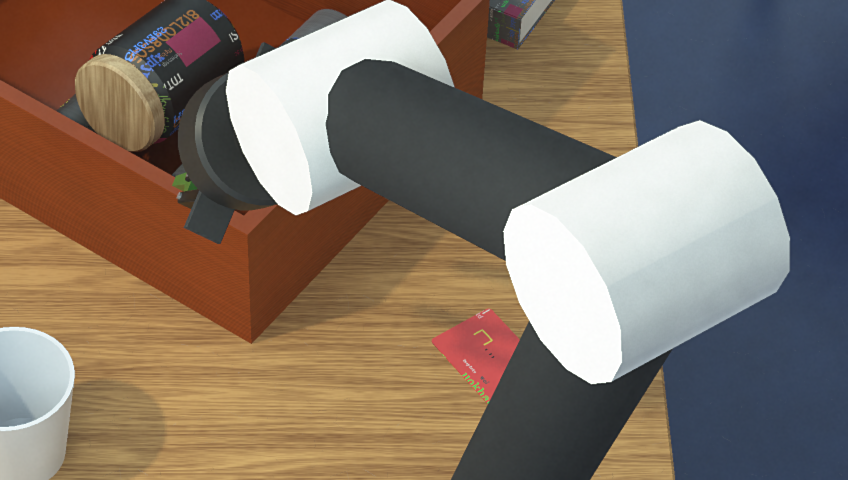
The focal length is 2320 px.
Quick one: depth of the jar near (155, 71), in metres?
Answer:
approx. 1.68 meters
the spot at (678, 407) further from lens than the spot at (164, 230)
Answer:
yes
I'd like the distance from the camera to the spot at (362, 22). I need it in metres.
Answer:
approx. 1.24 meters
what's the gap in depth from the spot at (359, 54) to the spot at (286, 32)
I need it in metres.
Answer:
approx. 0.66 meters
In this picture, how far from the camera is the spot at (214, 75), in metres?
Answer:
approx. 1.72 meters
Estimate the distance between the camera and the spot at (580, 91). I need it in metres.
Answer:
approx. 1.85 meters
